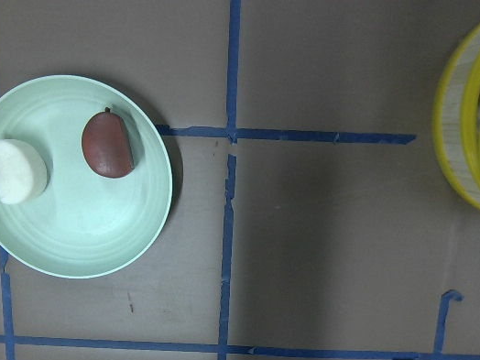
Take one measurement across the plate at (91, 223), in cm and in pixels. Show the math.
Physical size: about 19.9 cm
Edges: (1, 245), (139, 108)
Size in pixels = sqrt((139 - 1)^2 + (245 - 108)^2) = 194 px
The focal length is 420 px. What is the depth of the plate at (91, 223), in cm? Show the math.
Distance = focal length * physical size / size in pixels = 420 * 19.9 / 194 = 43.1 cm
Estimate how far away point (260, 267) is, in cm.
45.9
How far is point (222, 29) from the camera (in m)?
0.408
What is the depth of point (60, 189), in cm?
44.1
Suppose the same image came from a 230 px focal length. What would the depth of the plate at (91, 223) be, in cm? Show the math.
Distance = focal length * physical size / size in pixels = 230 * 19.9 / 194 = 23.6 cm
